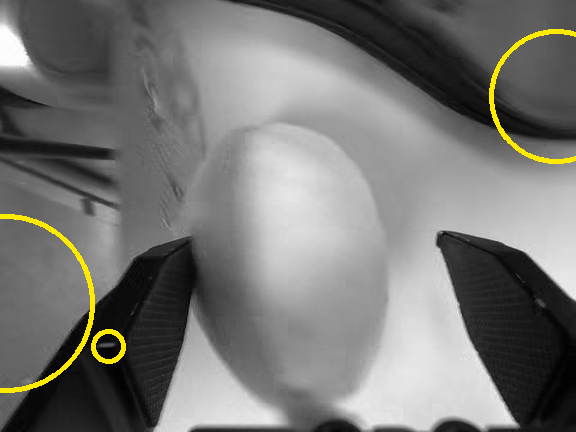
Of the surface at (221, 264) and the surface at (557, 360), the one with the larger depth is the surface at (221, 264).
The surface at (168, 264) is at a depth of 7.8 centimeters.
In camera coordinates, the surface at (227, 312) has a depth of 8.3 centimeters.
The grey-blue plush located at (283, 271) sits 8.2 centimeters from the camera.
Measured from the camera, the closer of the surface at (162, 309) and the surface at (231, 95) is the surface at (162, 309).
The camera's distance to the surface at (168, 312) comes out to 7.7 centimeters.
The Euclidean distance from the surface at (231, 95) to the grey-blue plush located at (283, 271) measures 8.2 centimeters.
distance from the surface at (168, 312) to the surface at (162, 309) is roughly 0.3 centimeters
